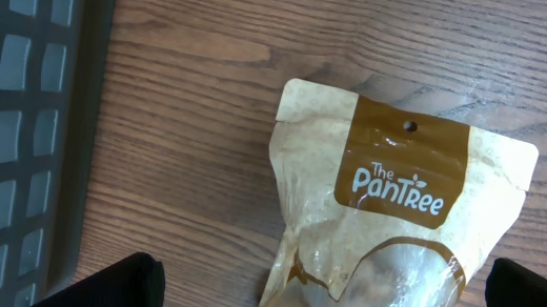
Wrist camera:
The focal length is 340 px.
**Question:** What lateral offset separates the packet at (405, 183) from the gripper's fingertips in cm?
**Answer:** right by 4.6cm

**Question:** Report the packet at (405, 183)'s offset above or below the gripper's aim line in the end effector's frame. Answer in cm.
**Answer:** down by 2.3cm

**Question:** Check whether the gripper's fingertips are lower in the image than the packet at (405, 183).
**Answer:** yes

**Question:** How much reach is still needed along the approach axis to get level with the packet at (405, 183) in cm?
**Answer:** 8.7cm

